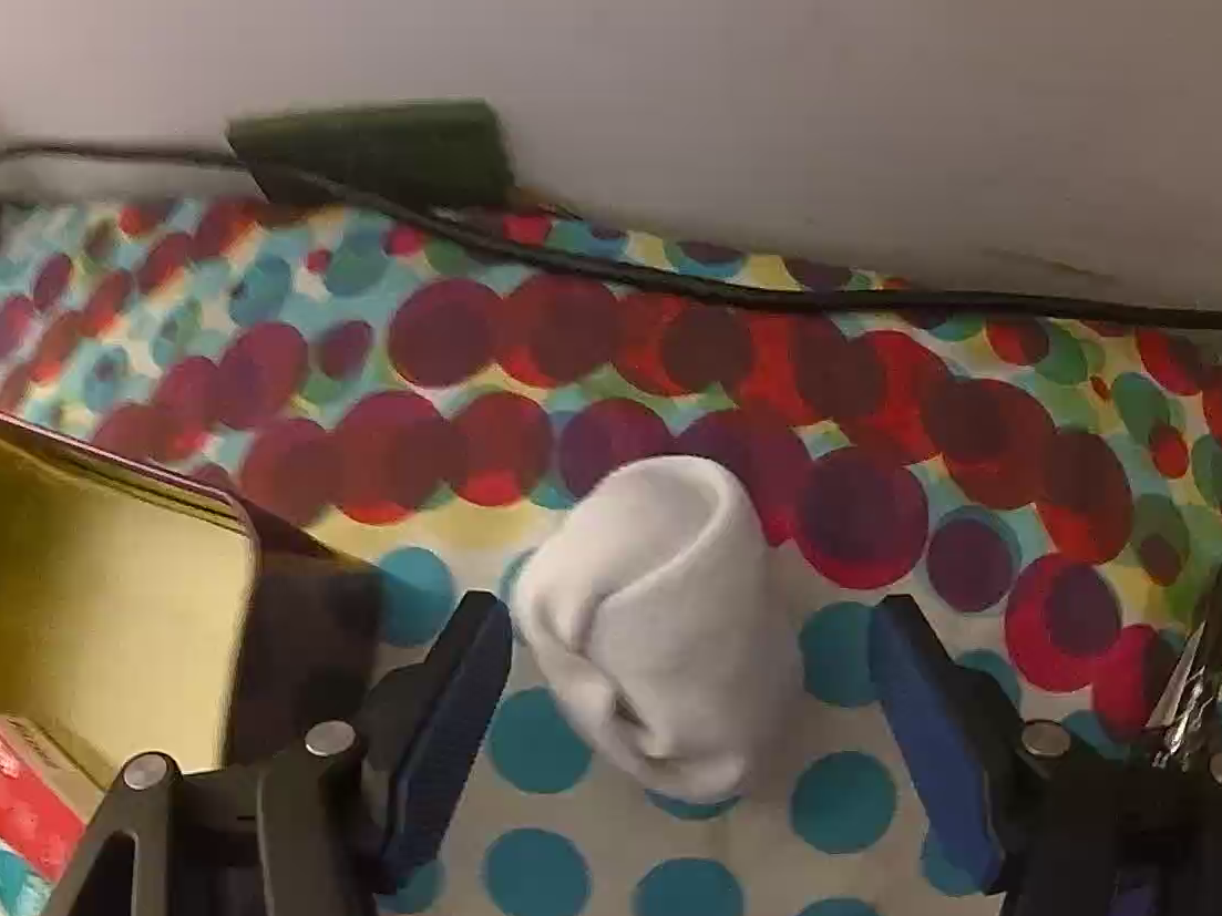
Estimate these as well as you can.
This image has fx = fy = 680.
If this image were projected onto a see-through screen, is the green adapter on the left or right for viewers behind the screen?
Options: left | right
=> right
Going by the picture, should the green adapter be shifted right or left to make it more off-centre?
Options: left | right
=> left
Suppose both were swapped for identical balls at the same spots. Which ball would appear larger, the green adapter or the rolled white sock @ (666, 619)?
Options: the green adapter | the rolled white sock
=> the rolled white sock
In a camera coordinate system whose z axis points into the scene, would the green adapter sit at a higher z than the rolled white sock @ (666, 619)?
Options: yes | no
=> yes
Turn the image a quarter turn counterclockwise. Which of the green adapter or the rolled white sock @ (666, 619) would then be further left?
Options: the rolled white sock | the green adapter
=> the green adapter
